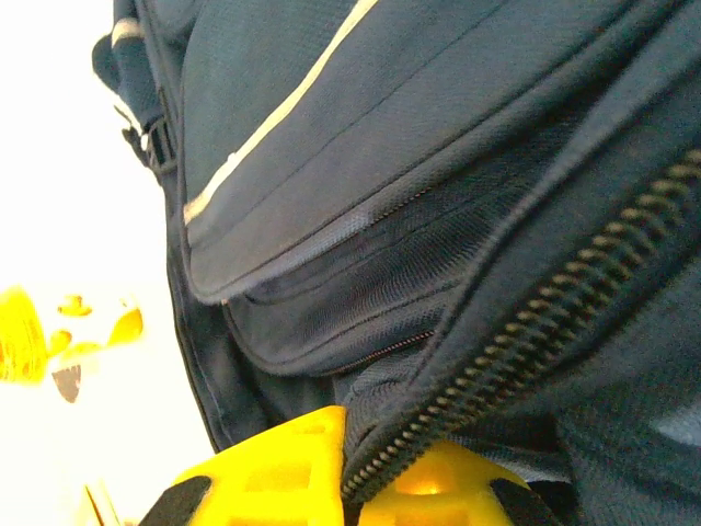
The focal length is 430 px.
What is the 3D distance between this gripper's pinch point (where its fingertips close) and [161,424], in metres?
0.420

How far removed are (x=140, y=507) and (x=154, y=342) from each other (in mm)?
229

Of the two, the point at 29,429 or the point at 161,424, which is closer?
the point at 161,424

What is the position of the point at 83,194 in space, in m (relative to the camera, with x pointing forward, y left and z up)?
(0.507, 0.316, 0.086)

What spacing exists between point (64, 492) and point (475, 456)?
88.8 cm

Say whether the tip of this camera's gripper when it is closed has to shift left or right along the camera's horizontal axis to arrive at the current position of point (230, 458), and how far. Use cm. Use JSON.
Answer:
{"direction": "left", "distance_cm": 2.0}

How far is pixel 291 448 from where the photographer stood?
0.239ft

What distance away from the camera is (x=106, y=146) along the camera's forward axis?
0.449 meters

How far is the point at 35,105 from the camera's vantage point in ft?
1.493

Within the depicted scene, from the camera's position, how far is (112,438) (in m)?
0.541

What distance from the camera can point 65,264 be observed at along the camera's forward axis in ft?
1.905

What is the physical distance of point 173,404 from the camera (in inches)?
16.50

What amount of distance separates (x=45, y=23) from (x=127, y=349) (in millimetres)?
325

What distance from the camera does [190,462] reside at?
41.1 centimetres

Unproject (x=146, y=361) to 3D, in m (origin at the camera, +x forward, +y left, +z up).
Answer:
(0.448, 0.214, -0.099)

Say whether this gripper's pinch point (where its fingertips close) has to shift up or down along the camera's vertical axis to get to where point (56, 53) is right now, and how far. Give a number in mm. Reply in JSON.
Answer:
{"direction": "up", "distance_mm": 244}

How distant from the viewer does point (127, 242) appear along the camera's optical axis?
0.444m

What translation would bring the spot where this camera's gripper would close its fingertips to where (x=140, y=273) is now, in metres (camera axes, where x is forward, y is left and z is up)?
(0.339, 0.212, 0.029)

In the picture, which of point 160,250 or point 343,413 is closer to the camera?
point 343,413

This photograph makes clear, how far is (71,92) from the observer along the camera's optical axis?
46.1 cm

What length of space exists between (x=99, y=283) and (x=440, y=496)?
0.477 meters

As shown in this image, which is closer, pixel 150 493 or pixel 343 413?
pixel 343 413

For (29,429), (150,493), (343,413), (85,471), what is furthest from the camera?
(29,429)

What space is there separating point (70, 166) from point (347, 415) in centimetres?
58.0

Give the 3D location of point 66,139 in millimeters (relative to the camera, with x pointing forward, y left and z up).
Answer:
(513, 342, 153)

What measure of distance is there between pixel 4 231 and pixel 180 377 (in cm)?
41.9

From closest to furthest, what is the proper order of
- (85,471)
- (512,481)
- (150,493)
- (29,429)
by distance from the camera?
(512,481) < (150,493) < (85,471) < (29,429)
